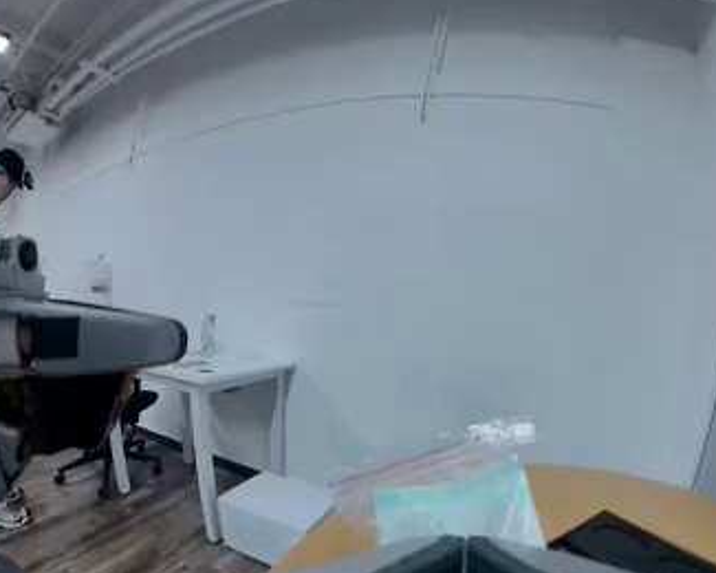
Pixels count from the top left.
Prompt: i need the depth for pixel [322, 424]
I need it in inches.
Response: Roughly 65.0 inches.

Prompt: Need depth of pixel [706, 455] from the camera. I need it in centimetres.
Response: Estimated at 64.2 centimetres.

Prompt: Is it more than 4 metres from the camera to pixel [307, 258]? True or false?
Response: False

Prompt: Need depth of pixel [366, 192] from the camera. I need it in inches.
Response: The camera is 66.2 inches from pixel [366, 192].

